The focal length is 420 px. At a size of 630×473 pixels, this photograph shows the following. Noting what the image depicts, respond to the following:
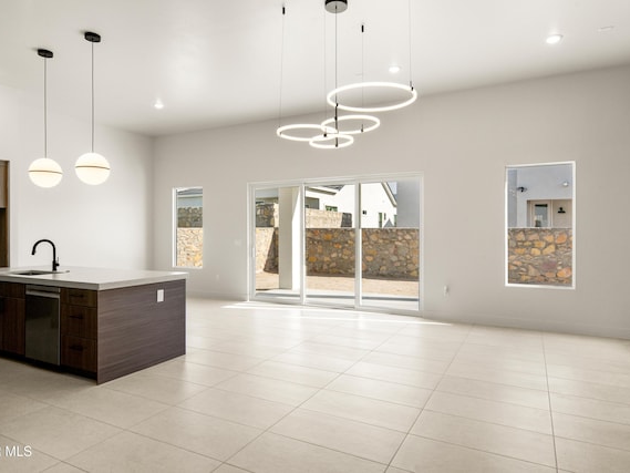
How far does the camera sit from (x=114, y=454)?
2399 millimetres

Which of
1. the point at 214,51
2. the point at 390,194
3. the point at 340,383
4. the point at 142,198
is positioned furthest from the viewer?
the point at 142,198

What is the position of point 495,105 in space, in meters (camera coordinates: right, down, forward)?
(2.50, -1.81, 5.84)

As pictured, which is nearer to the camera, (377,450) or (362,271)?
(377,450)

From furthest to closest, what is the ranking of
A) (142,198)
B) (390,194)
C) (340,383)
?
(142,198) > (390,194) > (340,383)

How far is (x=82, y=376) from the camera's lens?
3.68 m

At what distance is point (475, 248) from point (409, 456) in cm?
412

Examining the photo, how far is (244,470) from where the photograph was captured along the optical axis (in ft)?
7.42

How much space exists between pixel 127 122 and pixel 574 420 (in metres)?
7.89

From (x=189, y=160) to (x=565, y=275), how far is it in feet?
22.5

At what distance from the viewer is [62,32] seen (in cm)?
426

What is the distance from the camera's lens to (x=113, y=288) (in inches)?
140

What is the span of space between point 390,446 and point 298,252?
5.21 meters

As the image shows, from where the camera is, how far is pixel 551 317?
18.3 feet

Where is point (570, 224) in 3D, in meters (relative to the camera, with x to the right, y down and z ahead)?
(3.36, -0.16, 5.55)

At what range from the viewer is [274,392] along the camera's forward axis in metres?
3.37

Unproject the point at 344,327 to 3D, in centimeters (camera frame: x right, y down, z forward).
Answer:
(41, 124, 573)

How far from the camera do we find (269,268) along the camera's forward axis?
25.7 ft

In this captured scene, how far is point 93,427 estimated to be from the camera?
108 inches

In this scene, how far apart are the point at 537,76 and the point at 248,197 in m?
4.98

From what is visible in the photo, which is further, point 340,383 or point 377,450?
point 340,383

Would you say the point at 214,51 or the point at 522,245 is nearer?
the point at 214,51

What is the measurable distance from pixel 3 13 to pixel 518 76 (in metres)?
5.82
